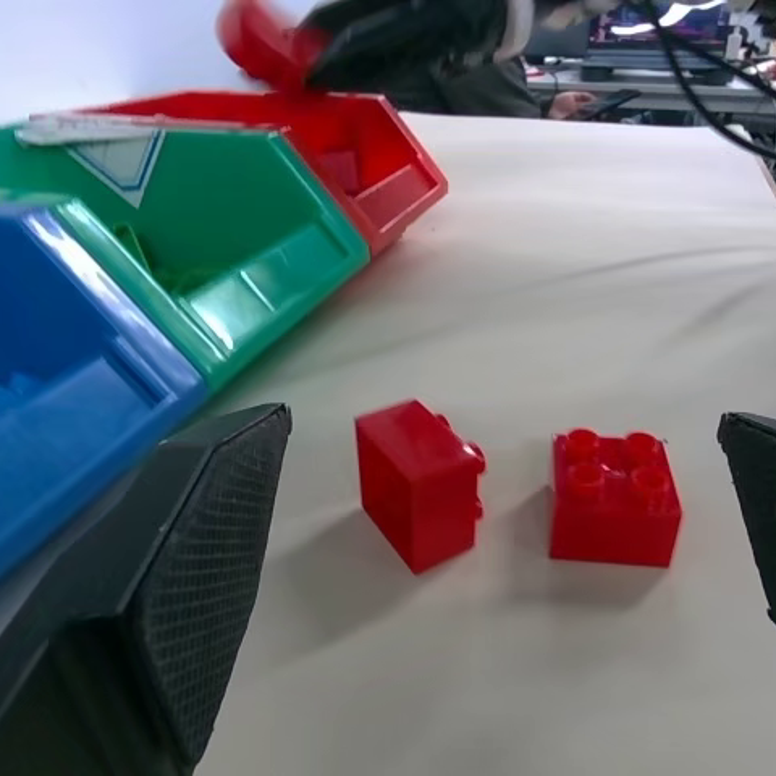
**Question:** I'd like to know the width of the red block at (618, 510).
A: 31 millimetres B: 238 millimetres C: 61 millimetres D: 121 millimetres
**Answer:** A

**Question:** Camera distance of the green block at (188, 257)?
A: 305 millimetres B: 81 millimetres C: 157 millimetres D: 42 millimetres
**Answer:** A

